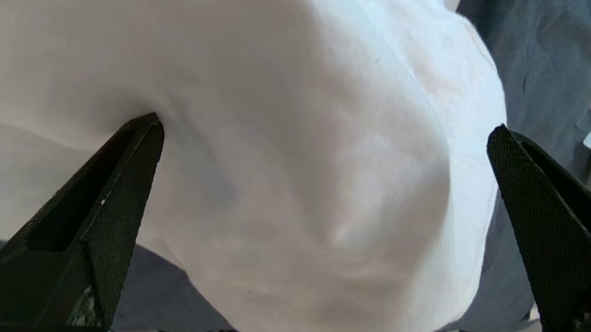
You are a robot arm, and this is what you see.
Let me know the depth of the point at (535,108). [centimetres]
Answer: Approx. 38.0 centimetres.
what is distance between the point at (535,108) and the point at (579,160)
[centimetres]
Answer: Approx. 23.1 centimetres.
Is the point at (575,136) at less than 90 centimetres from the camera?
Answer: Yep.
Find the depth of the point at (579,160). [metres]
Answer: Approx. 0.550 metres.
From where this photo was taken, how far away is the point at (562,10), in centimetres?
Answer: Approx. 32.0 centimetres.
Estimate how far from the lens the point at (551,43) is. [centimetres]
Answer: Approx. 33.9 centimetres.
